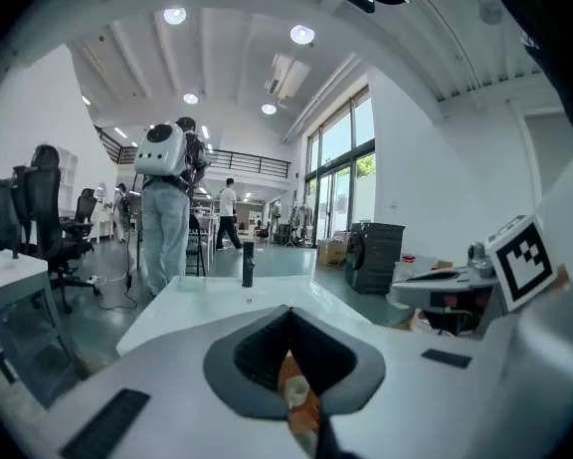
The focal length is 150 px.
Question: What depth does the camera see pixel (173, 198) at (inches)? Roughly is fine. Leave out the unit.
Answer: 36

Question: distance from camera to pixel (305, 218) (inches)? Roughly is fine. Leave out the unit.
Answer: 183

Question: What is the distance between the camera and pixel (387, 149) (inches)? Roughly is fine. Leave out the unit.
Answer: 83

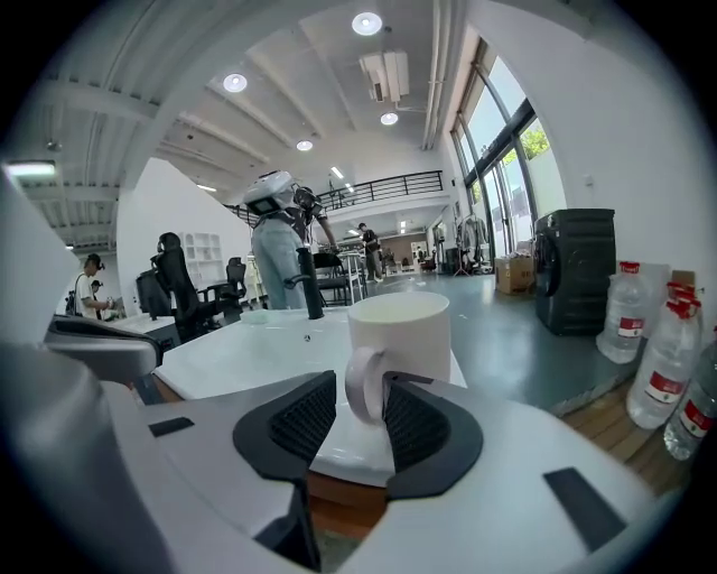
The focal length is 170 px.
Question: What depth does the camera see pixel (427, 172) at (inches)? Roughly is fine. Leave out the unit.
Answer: 190

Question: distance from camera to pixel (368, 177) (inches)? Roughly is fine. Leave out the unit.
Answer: 208

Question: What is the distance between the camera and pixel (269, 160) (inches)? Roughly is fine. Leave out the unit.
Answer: 208

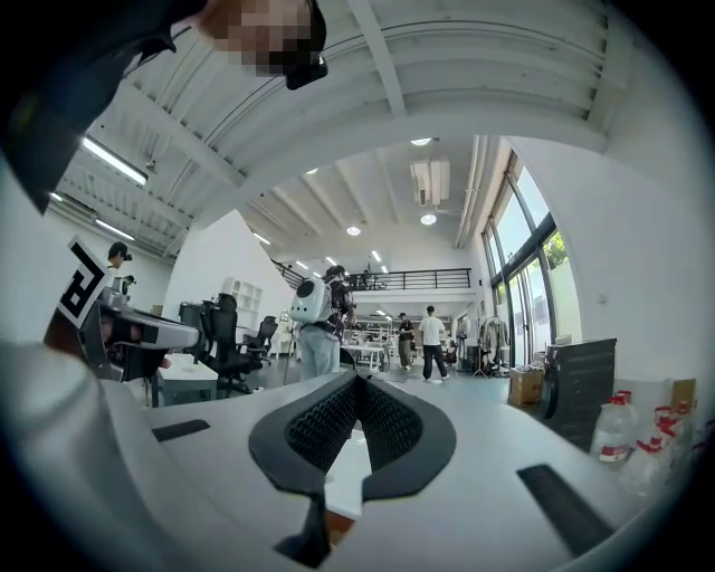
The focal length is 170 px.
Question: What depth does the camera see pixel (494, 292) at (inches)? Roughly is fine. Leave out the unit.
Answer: 164

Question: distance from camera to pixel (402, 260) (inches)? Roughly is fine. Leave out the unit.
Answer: 253

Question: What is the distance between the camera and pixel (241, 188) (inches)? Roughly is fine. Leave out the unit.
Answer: 60

